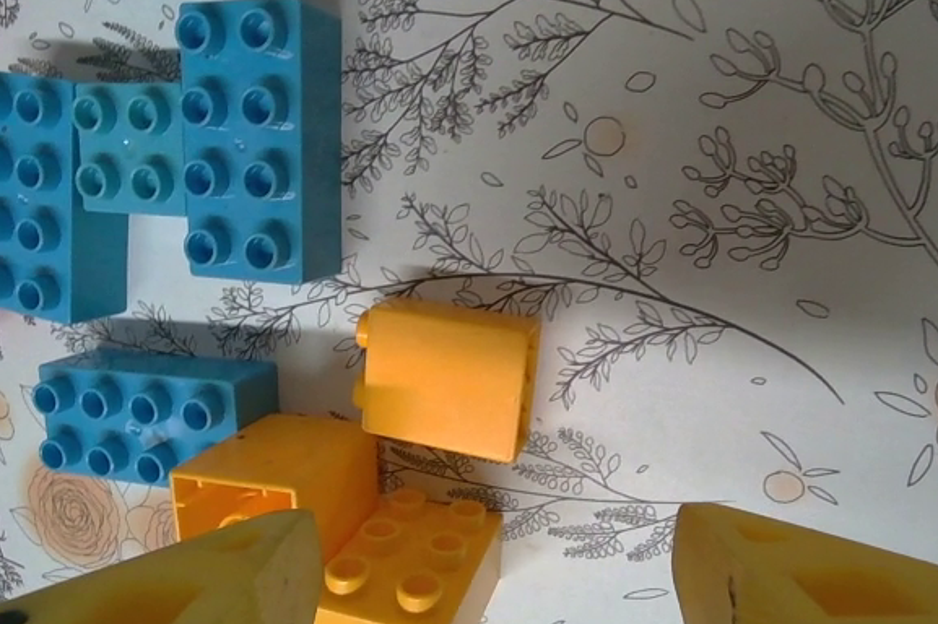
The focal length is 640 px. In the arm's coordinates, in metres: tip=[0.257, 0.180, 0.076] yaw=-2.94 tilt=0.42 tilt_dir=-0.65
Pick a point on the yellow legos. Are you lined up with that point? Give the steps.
Yellow legos: at (452, 379)
Where the gripper would land: (568, 406)
Offset right in the picture: about -0.023 m
Offset up in the picture: about 0.010 m
Picture right, in the arm's axes = (cos(yaw), sin(yaw)) = (cos(-2.94), sin(-2.94)) = (-0.980, -0.200)
Picture up, in the arm's axes = (-sin(yaw), cos(yaw)) = (0.200, -0.980)
Move = offset right * picture right + offset up * picture up = -0.023 * (-0.980, -0.200) + 0.010 * (0.200, -0.980) = (0.025, -0.005) m
Target = tip + move = (0.257, 0.180) + (0.025, -0.005) = (0.282, 0.175) m
Distance to move = sqrt(0.025^2 + (-0.005)^2) = 0.025 m
Lined up (within 0.02 m)? 0.025 >= 0.02, so no
